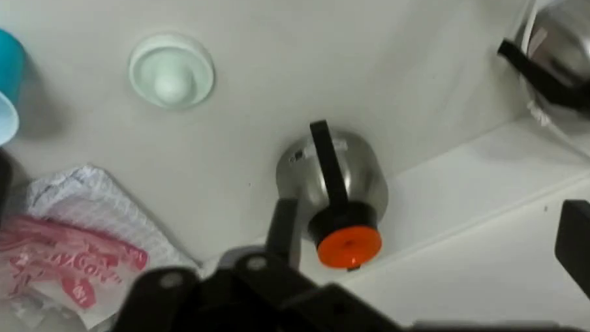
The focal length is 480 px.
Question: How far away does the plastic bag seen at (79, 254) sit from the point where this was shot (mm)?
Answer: 719 mm

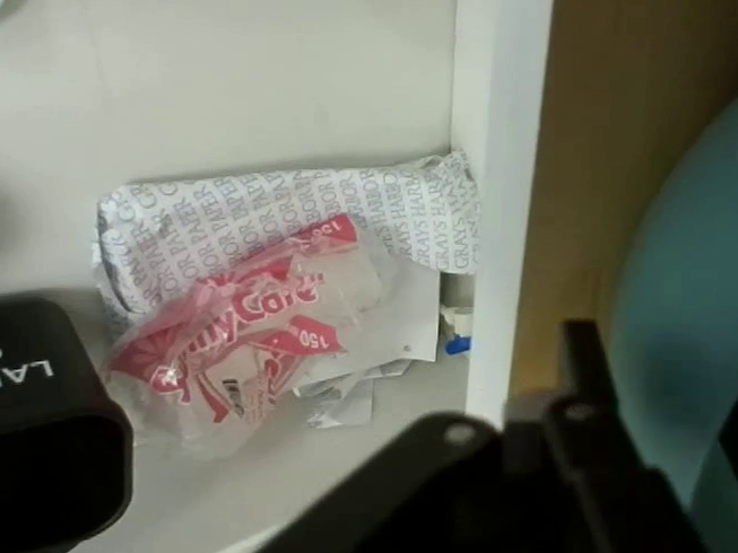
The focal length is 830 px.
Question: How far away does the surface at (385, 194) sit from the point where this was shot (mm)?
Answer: 760 mm

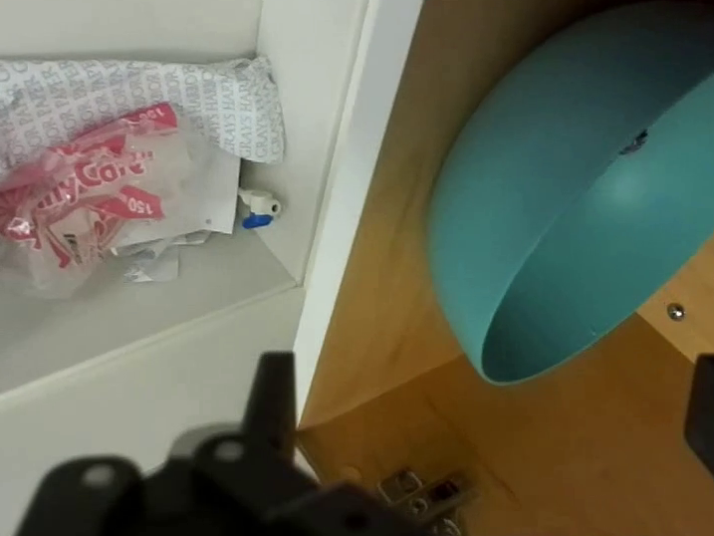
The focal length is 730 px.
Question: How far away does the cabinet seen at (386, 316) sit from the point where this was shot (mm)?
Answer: 355 mm

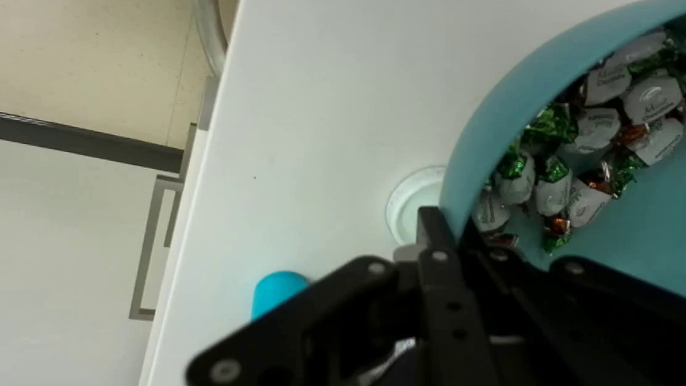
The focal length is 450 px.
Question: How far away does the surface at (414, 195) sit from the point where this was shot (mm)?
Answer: 466 mm

